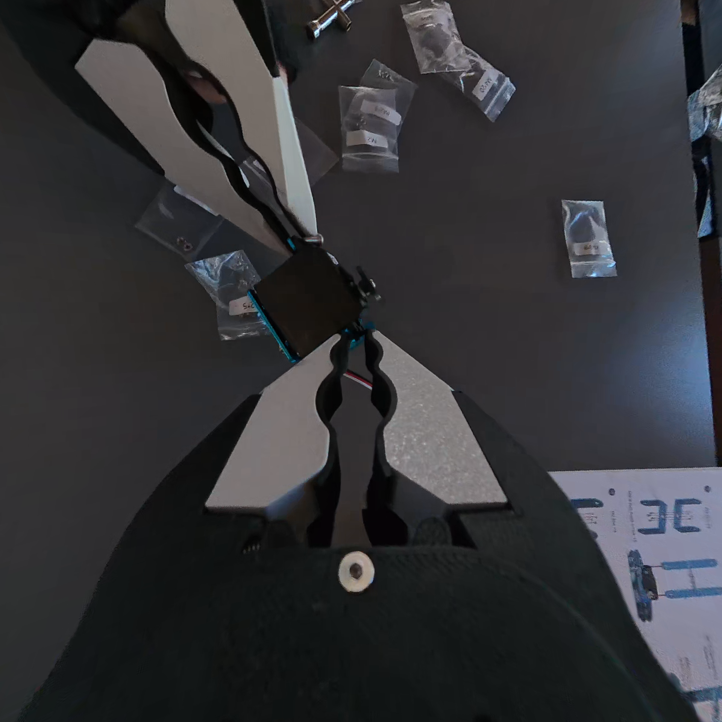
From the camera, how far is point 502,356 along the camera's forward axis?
0.725ft

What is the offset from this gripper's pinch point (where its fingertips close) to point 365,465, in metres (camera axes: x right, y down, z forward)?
(0.004, 0.082, 0.046)

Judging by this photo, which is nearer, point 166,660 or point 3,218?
point 166,660

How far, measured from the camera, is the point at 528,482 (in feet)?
0.23

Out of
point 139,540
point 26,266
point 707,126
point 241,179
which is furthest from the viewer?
point 707,126

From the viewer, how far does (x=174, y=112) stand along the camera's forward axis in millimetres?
120

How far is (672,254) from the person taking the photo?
0.827 ft

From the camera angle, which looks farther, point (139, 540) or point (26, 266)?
point (26, 266)

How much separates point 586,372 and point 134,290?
1.044ft

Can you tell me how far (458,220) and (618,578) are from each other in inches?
11.02

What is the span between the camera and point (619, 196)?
249 mm

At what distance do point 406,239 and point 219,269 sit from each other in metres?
0.13

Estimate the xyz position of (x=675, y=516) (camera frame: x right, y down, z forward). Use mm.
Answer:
(237, 117, 228)

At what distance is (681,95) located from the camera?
26.9 centimetres

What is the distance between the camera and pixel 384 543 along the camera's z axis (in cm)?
19.4

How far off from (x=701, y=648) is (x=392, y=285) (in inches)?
13.10

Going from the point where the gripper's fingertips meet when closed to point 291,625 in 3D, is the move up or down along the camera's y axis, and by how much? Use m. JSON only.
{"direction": "down", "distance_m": 0.052}

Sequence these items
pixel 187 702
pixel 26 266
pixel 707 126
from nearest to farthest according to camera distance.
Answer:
pixel 187 702 → pixel 26 266 → pixel 707 126

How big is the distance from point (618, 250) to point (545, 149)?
0.328 ft

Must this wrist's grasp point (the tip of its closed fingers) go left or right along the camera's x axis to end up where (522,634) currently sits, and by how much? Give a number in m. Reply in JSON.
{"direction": "right", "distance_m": 0.025}

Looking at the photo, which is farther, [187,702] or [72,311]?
[72,311]

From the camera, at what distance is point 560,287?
0.765 feet

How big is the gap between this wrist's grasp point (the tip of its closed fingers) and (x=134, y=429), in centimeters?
14.6

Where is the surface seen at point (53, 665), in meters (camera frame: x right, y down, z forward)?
(-0.166, 0.164, 0.163)

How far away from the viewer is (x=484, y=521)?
0.06 metres

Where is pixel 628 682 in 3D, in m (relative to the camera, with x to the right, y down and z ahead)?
(0.035, 0.043, 0.040)

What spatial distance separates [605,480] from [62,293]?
0.38m
